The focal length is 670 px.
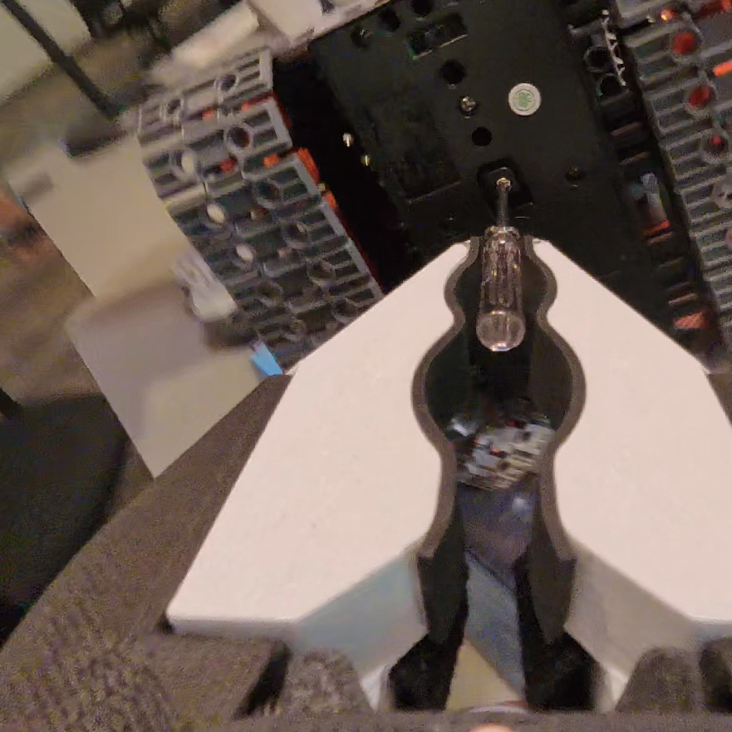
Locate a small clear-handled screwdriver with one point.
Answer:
(497, 287)

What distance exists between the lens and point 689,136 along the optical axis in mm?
132

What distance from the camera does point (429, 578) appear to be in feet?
0.239

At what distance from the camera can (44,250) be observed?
3.859 m

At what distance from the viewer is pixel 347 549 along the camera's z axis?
0.241 feet

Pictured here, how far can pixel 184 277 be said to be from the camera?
0.454 meters

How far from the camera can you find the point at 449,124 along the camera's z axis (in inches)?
6.00

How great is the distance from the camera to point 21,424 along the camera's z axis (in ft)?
4.883

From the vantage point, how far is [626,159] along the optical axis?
15.1cm

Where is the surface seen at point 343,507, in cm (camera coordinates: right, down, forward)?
(-0.1, 1.5, 7.8)
